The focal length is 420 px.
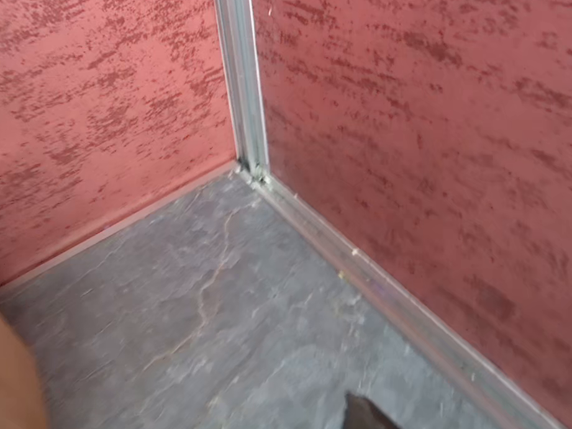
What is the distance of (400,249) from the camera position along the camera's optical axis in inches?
18.34

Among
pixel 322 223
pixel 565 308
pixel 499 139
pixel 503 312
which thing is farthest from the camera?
pixel 322 223

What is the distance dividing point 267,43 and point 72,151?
25.7 cm

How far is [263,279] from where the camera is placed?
47.9cm

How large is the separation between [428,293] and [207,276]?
0.218m

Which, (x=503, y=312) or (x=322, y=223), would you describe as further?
(x=322, y=223)

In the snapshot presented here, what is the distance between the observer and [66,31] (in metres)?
0.382

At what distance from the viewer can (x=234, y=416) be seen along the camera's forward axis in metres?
0.383

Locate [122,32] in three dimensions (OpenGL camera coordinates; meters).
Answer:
(-0.177, 0.188, -0.422)

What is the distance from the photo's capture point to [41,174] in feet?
1.439

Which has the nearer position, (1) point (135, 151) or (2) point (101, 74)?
(2) point (101, 74)

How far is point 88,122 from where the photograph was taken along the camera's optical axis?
17.57 inches

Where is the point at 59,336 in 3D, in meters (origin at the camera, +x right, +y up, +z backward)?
(-0.251, -0.130, -0.427)

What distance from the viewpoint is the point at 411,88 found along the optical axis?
0.363m

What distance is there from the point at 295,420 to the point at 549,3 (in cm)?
32.0

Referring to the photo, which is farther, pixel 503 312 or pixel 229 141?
pixel 229 141

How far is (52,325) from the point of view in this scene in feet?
1.429

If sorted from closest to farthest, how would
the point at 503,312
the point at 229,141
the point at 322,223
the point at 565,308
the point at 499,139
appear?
1. the point at 499,139
2. the point at 565,308
3. the point at 503,312
4. the point at 322,223
5. the point at 229,141

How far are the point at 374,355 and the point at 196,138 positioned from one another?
1.044 feet

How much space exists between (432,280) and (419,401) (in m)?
0.103

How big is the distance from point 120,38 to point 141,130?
0.111 metres

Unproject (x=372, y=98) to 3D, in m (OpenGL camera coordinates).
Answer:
(0.069, 0.096, -0.399)

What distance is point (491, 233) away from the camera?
0.378 meters
